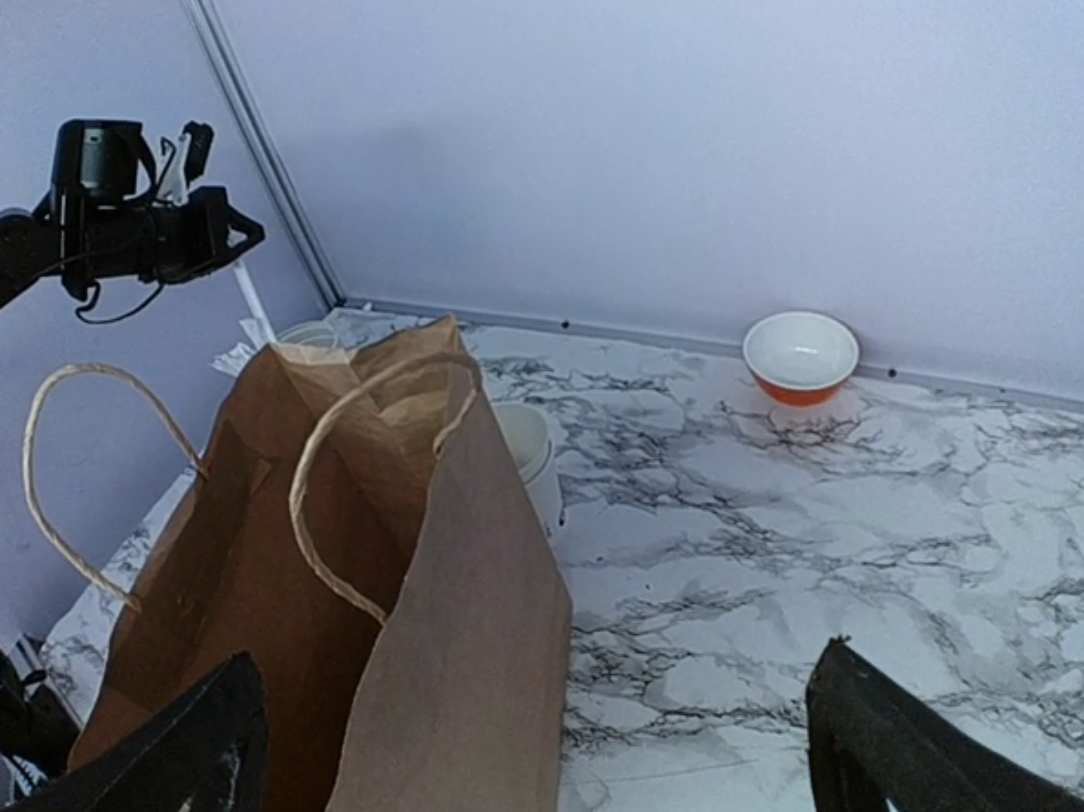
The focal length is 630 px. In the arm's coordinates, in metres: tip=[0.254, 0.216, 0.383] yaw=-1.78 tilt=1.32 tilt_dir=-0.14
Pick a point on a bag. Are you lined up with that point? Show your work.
Bag: at (427, 716)
Spot straight below the gripper: below the picture
Offset right in the picture ≈ -0.068 m
Offset up in the picture ≈ 0.038 m
Picture right, in the arm's axes = (cos(yaw), sin(yaw)) = (cos(-1.78), sin(-1.78)) = (-0.208, -0.978)
Picture up, in the arm's axes = (-sin(yaw), cos(yaw)) = (0.978, -0.208)
Move = offset right * picture right + offset up * picture up = -0.068 * (-0.208, -0.978) + 0.038 * (0.978, -0.208) = (0.051, 0.059) m
Target = tip + move = (0.254, 0.216) + (0.051, 0.059) = (0.305, 0.275) m
Length of the move = sqrt(0.051^2 + 0.059^2) = 0.078 m
Lined up (within 0.02 m)? 0.078 >= 0.02, so no
